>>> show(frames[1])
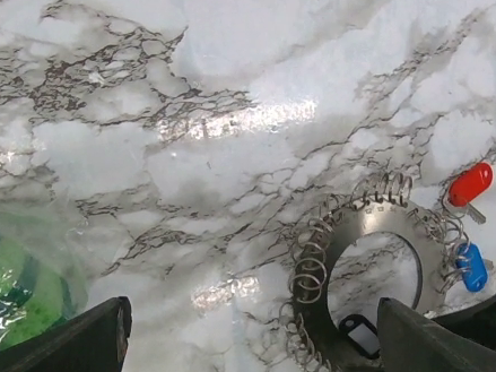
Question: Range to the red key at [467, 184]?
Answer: 0.35m

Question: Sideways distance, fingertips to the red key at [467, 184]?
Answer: Right 0.16m

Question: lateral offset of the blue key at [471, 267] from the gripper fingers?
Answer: Right 0.17m

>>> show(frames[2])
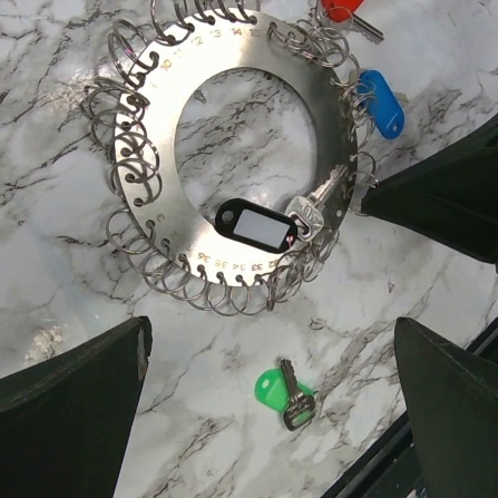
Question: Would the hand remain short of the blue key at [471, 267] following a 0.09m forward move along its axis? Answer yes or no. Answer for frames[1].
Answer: Yes

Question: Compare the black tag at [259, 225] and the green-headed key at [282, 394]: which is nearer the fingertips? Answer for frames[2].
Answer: The black tag

